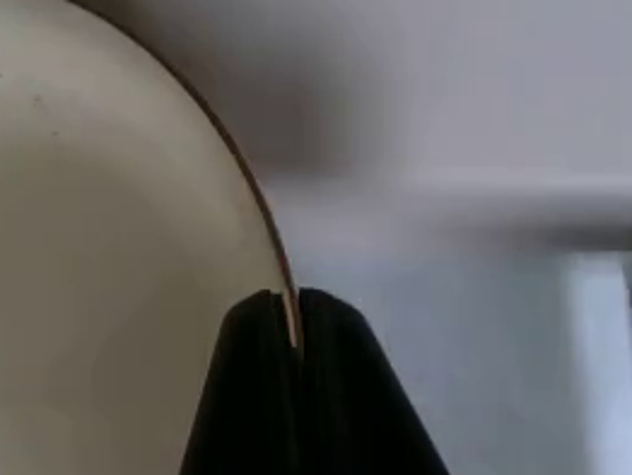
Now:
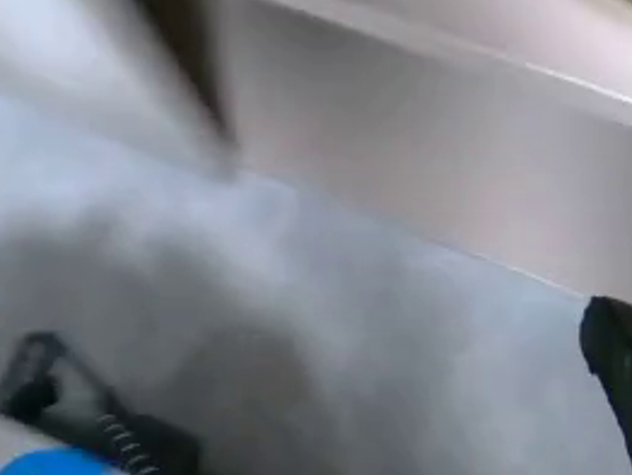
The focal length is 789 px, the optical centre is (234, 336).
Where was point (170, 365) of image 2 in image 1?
hidden
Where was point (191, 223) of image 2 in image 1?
hidden
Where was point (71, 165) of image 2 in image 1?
out of view
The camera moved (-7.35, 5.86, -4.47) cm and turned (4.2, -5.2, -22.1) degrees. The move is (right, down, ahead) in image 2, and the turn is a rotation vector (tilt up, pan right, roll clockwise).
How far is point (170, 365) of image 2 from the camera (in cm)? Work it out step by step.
Match in image 1: hidden, so can't triangulate
Estimated depth ≈ 69.5 cm
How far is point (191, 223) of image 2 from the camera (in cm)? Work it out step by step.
Match in image 1: hidden, so can't triangulate
Estimated depth ≈ 69.7 cm
